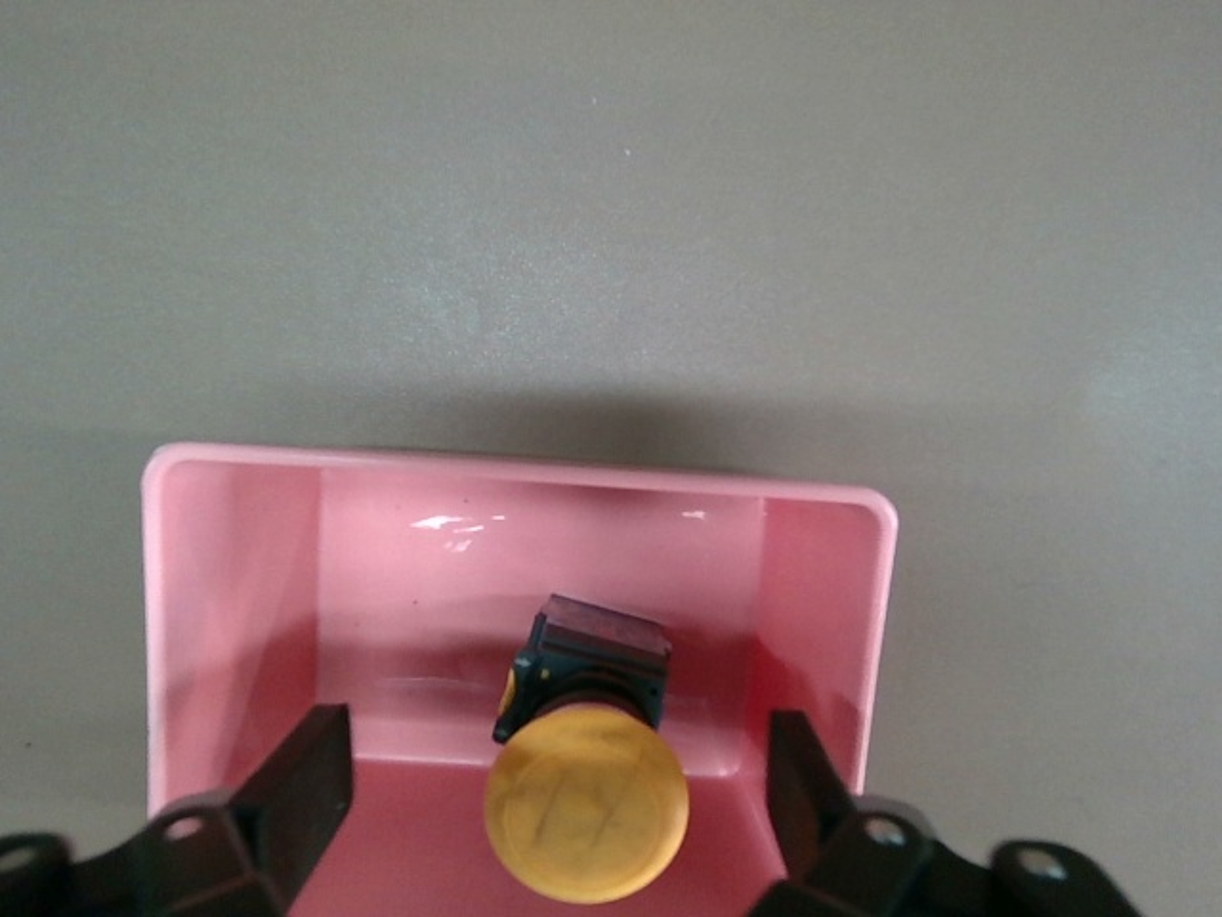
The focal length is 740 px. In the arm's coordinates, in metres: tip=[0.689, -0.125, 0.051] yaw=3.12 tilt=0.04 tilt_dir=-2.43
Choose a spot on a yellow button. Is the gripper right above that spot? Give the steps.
Yellow button: pixel (583, 803)
Going straight down, the gripper lands at: (567, 730)
Error right in the image ≈ 0.003 m
Error up in the image ≈ 0.000 m
Image right, in the arm's axes = (cos(yaw), sin(yaw)) = (cos(3.12), sin(3.12)) = (-1.000, 0.022)
Image up, in the arm's axes = (-sin(yaw), cos(yaw)) = (-0.022, -1.000)
Move = error right × image right + error up × image up = 0.003 × (-1.000, 0.022) + 0.000 × (-0.022, -1.000) = (-0.003, 0.000) m
Goal = tip + move = (0.689, -0.125) + (-0.003, 0.000) = (0.686, -0.125) m
Length of the move = √((-0.003)² + 0.000²) = 0.003 m
Lined up (within 0.02 m)? 0.003 < 0.02, so yes
